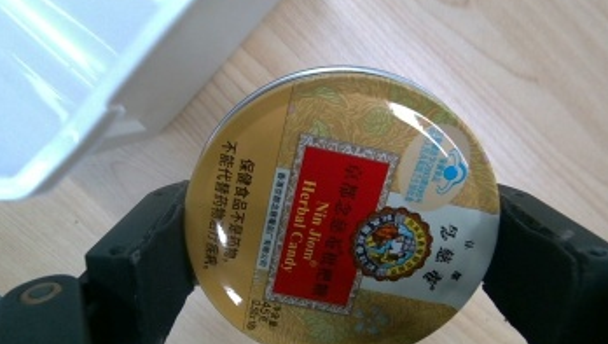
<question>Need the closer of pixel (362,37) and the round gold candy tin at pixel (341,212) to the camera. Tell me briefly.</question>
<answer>Closer: the round gold candy tin at pixel (341,212)</answer>
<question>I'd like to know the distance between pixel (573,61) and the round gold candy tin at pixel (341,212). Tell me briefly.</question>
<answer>Just about 0.235 m.</answer>
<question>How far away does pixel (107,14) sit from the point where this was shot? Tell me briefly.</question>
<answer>0.224 m.</answer>
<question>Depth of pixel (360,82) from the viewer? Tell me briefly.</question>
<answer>Approximately 0.073 m.</answer>
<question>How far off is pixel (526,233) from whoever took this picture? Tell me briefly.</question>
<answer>Depth: 0.076 m.</answer>
